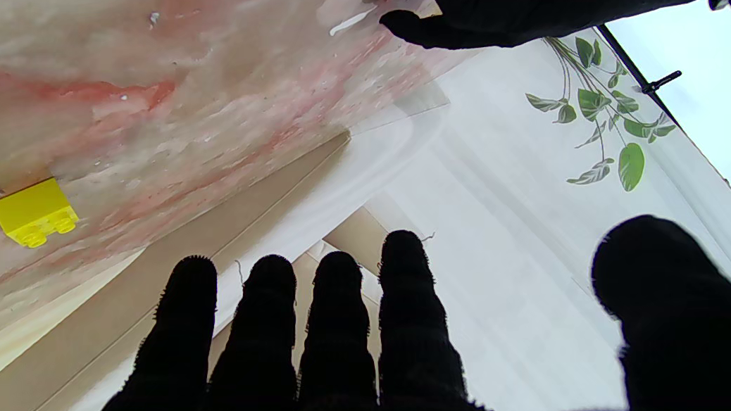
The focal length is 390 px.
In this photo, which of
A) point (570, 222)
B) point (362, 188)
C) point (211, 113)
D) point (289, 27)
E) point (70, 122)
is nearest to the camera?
point (70, 122)

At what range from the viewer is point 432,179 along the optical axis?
0.697m

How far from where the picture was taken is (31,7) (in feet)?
0.354

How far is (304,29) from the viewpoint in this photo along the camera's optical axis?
23.0 cm

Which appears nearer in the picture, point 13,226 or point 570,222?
point 13,226

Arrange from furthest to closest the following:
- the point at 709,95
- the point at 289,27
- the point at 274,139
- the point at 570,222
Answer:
1. the point at 709,95
2. the point at 570,222
3. the point at 274,139
4. the point at 289,27

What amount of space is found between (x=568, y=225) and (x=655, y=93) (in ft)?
1.658

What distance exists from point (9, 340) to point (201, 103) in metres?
0.402

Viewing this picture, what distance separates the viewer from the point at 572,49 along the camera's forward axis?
955 mm

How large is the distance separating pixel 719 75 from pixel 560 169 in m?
0.439

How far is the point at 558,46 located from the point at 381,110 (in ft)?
1.773

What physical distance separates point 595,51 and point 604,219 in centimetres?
45.1

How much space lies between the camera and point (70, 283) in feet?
1.305

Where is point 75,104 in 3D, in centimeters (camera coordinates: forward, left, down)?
(15.9, 12.9, -4.5)

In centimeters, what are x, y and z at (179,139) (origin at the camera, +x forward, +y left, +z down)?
(25.8, 13.0, -4.6)

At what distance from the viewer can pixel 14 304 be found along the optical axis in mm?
344

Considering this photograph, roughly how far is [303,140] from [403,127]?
0.268m

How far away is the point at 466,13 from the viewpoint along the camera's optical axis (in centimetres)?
23.5

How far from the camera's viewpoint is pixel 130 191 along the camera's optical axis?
28.3 cm

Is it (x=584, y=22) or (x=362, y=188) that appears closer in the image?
(x=584, y=22)

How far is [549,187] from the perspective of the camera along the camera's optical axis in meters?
0.792

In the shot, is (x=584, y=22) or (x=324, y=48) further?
(x=324, y=48)

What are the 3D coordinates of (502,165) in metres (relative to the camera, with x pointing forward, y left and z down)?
(0.764, -0.263, -0.078)
